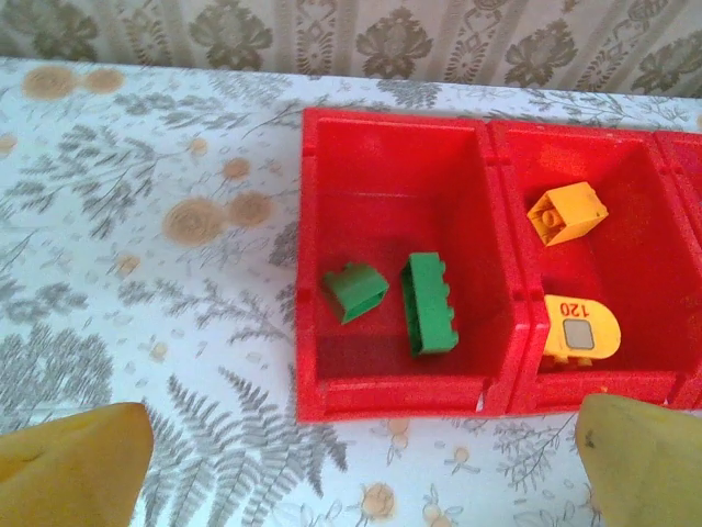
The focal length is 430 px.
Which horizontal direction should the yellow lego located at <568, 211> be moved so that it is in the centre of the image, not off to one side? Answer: left
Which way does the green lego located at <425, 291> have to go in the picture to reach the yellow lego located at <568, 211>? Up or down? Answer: up
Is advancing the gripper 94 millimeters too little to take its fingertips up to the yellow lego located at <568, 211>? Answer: yep
